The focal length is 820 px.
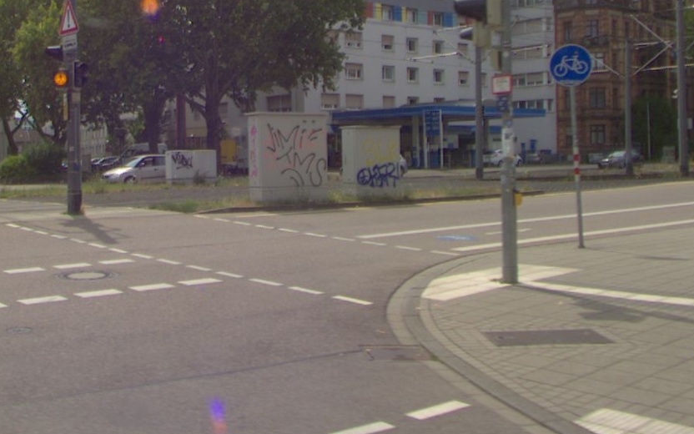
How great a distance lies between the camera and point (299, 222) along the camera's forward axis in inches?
657

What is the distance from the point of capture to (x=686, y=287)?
31.6 feet

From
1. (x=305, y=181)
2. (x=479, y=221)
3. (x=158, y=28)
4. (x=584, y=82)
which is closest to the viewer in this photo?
(x=584, y=82)

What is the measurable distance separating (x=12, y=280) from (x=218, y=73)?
4481cm

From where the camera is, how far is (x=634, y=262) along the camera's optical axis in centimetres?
1154

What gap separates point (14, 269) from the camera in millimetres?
10044

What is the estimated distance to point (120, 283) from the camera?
30.4 ft

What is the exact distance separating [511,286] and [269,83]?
52.4m

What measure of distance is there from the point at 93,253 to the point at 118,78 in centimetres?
3804

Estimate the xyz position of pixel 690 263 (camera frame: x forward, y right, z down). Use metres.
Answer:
(11.47, 4.18, 0.52)

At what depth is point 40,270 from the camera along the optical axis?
32.7 feet

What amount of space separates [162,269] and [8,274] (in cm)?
194

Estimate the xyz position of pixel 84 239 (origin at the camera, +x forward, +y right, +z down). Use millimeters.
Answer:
(13094, -4319, 392)

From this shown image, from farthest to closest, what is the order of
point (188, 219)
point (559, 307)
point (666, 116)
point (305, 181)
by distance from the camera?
1. point (666, 116)
2. point (305, 181)
3. point (188, 219)
4. point (559, 307)

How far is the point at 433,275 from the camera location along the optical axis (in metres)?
10.5

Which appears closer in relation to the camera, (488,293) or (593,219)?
(488,293)

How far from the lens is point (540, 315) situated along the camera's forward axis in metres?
8.11

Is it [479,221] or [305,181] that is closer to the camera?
[479,221]

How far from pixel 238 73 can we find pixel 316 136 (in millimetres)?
33441

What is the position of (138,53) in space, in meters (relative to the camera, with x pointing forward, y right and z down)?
(46.54, -12.21, -9.20)

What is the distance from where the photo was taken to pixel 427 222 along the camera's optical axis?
17.4m

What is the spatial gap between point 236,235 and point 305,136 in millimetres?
6123

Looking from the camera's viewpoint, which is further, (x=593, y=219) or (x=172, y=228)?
(x=593, y=219)
